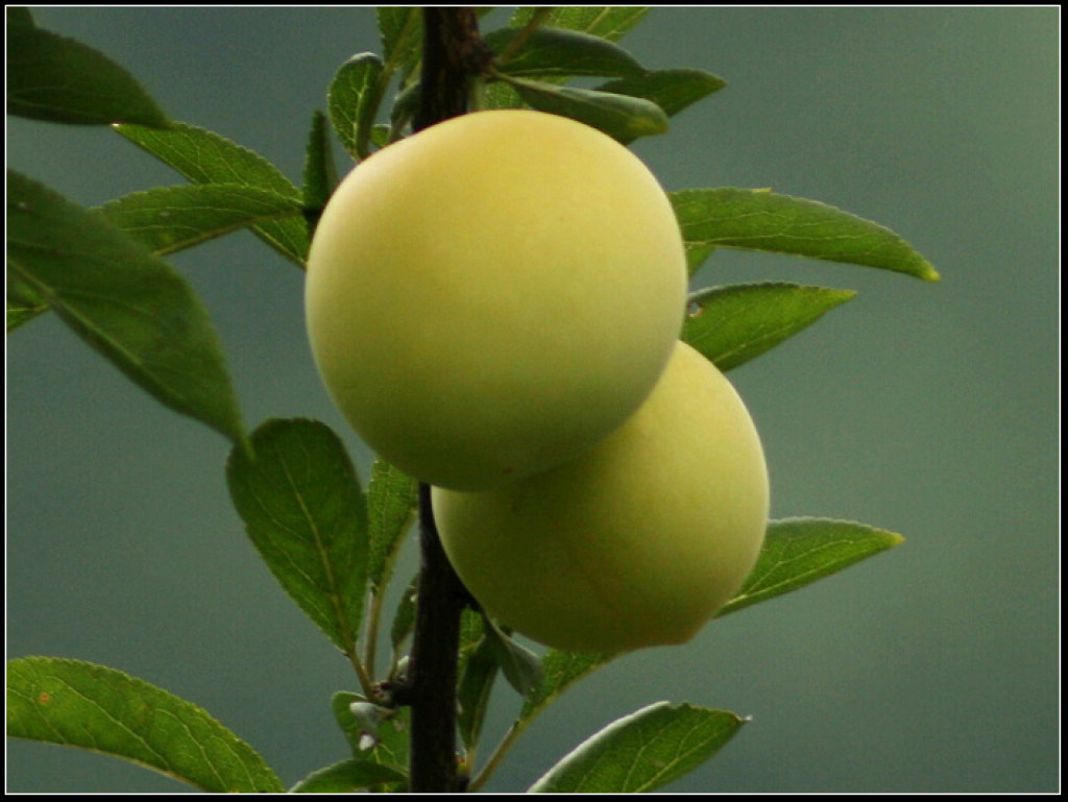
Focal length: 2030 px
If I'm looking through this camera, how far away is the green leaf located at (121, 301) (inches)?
It's roughly 8in from the lens.
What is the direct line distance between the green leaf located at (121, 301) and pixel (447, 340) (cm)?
They're about 3cm apart.
